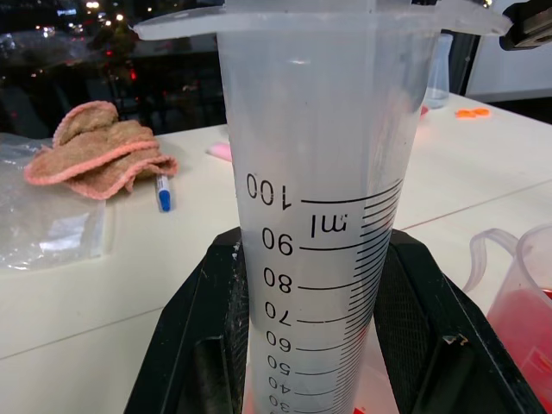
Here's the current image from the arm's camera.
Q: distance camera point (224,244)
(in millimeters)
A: Close to 79 millimeters.
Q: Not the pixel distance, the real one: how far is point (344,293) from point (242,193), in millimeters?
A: Best guess: 30 millimeters.
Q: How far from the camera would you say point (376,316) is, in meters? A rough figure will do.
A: Maybe 0.09 meters.
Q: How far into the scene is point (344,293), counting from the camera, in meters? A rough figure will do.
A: That's 0.07 meters.
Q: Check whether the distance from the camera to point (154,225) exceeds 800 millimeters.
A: no
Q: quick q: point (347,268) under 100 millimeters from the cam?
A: yes
